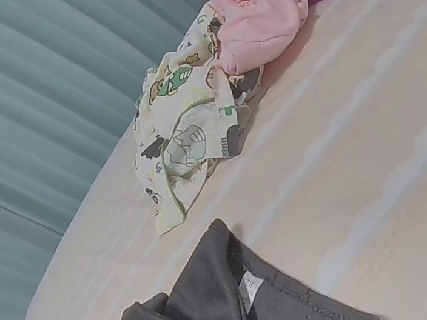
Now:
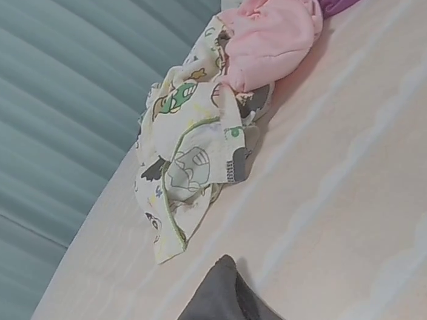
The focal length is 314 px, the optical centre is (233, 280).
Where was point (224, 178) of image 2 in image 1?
[219, 153]
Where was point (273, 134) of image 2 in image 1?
[263, 112]
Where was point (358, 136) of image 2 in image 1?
[337, 111]
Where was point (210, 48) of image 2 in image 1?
[203, 34]
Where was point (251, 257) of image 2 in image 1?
[245, 220]
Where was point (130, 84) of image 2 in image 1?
[123, 71]
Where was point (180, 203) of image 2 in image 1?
[179, 178]
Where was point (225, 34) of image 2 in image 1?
[217, 21]
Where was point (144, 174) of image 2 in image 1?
[143, 153]
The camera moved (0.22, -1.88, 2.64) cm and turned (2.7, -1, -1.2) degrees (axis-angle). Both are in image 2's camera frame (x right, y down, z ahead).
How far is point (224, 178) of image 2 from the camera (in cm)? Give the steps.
Match in image 1: (219, 153)
Lens distortion: too large to triangulate
Estimated depth ≈ 27.0 cm
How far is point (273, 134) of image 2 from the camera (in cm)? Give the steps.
Match in image 1: (263, 112)
Lens distortion: too large to triangulate
Estimated depth ≈ 26.4 cm
